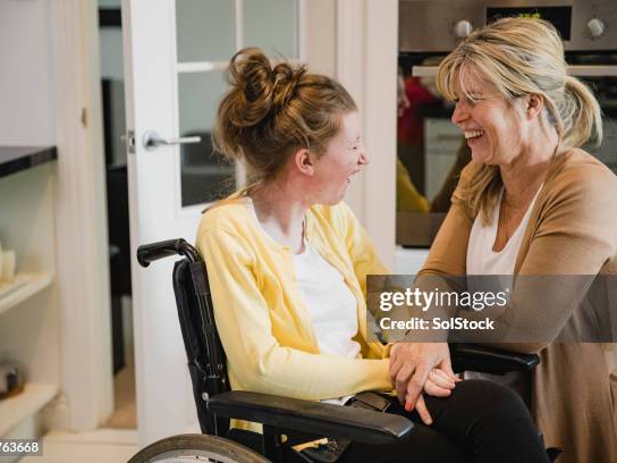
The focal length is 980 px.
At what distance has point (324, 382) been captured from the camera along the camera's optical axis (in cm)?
139

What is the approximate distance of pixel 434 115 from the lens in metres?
2.15

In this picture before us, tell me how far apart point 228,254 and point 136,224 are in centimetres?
69

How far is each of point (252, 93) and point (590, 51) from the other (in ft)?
3.14

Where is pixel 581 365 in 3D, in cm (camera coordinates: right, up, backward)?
(44, -22, -157)

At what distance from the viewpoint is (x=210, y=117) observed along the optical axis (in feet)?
7.42

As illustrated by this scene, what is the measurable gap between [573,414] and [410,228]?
2.41 feet

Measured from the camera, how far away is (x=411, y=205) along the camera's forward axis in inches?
87.5

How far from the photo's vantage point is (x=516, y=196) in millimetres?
1614

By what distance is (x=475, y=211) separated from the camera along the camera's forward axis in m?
1.67

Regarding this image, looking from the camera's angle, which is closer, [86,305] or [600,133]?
[600,133]

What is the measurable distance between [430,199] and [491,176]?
55 cm

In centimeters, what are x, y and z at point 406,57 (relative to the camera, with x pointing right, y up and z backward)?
(22, 38, -215)

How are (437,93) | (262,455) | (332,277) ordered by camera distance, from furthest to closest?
(437,93) → (332,277) → (262,455)

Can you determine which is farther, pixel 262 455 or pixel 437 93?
pixel 437 93

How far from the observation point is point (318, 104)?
142 cm

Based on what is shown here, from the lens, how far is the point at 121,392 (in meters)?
2.80

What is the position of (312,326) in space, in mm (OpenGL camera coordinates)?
(6, -141, -1451)

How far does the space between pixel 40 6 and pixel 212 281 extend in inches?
48.6

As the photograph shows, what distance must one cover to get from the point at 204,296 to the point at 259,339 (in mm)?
96

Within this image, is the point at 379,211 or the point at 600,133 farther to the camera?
the point at 379,211

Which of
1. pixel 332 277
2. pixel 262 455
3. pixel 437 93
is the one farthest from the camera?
pixel 437 93

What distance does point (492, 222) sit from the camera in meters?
1.64
